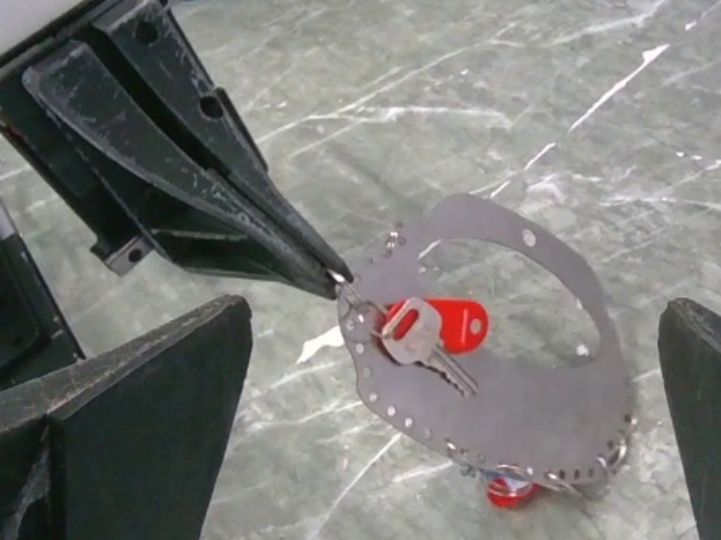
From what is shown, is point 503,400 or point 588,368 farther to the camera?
point 588,368

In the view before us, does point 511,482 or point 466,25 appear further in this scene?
point 466,25

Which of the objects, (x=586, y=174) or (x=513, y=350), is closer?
(x=513, y=350)

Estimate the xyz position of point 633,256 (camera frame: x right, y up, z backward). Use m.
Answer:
(0.158, 0.007, -0.391)

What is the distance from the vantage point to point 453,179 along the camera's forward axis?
1.523 feet

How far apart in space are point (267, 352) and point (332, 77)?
230 mm

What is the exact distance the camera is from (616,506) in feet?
1.088

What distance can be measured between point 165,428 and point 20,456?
34 mm

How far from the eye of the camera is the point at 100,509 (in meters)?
0.100

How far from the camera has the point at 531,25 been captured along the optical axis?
51.3 centimetres

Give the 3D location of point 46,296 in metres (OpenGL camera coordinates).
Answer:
(-0.212, -0.017, -0.530)

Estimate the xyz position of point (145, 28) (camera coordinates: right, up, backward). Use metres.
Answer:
(-0.072, 0.082, -0.250)

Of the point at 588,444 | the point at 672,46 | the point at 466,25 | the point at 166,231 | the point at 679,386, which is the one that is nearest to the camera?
the point at 679,386

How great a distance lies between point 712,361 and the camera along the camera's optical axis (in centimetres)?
10.7

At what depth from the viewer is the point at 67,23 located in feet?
0.833

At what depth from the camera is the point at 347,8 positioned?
1.948 feet

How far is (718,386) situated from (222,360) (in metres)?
0.089

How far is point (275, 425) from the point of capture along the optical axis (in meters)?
0.420

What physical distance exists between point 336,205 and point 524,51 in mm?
180

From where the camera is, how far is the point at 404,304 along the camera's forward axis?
276 millimetres

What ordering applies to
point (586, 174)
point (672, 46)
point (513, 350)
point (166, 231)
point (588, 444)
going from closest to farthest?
point (166, 231) < point (588, 444) < point (513, 350) < point (586, 174) < point (672, 46)

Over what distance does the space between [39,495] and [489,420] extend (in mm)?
233

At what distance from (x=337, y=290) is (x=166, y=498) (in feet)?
0.510
